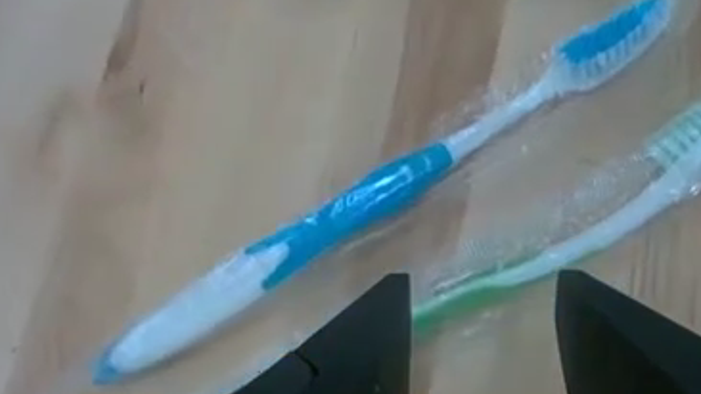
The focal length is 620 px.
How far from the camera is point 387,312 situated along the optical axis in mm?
86

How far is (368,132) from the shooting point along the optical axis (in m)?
0.177

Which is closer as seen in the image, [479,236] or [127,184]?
[479,236]

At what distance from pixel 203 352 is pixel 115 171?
67 mm

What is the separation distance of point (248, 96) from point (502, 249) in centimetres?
9.2

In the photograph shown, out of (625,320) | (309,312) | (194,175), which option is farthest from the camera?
(194,175)

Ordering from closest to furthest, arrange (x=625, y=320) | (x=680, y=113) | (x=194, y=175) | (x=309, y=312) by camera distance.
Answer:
(x=625, y=320), (x=680, y=113), (x=309, y=312), (x=194, y=175)

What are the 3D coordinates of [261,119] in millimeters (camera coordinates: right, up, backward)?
(-26, 23, -192)

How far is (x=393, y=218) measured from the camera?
6.66 inches

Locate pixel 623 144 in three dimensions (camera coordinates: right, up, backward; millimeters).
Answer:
(69, 13, -150)

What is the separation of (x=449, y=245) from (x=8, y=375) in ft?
0.476

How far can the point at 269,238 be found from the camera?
17.4 cm

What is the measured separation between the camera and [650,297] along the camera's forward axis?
141 mm

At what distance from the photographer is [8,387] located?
0.206 m

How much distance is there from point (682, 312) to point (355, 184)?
9.1 cm

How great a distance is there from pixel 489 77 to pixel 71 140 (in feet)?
0.459

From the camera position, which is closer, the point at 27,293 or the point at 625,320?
the point at 625,320

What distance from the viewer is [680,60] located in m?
0.148

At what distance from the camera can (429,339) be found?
6.26 inches

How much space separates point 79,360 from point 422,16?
0.145m

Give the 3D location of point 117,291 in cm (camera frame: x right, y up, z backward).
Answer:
(-6.9, -2.9, -19.9)

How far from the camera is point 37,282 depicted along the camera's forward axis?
0.211 metres

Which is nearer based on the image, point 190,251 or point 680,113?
point 680,113
